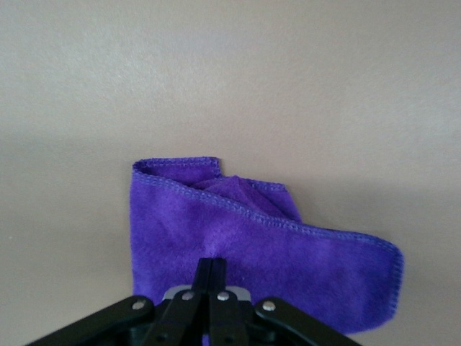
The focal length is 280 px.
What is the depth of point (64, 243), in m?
0.207
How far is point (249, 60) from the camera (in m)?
0.181
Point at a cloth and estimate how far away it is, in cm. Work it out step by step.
Position in the image: (192, 213)
Opposite edges: (130, 222), (403, 264)
Size in pixels = √((403 − 130)² + (264 − 222)²) = 276 px
Real size ≈ 18.0 cm
Depth = focal length × real size / size in pixels = 280 × 18.0 / 276 = 18.3 cm
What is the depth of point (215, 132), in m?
0.189
